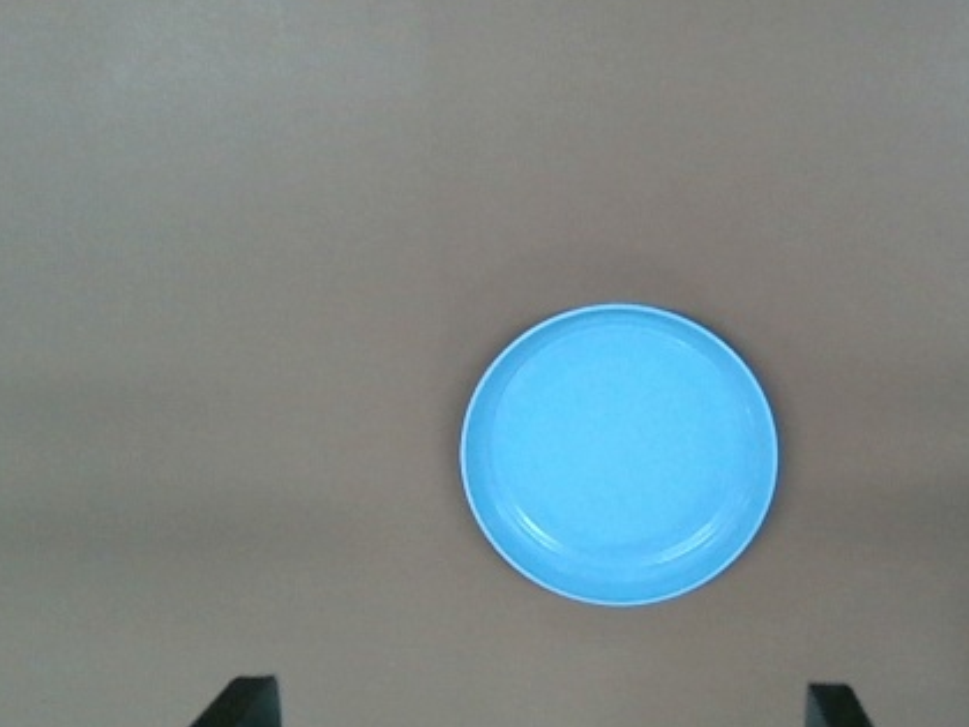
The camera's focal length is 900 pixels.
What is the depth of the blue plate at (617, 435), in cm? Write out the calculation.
Real size ≈ 20.1 cm
Edges: (462, 455), (776, 455)
Size in the image = 776 - 462 = 314 px
Distance = focal length × real size / size in the image = 900 × 20.1 / 314 = 57.6 cm
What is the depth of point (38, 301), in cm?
57.4
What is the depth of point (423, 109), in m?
0.537
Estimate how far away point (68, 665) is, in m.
0.640
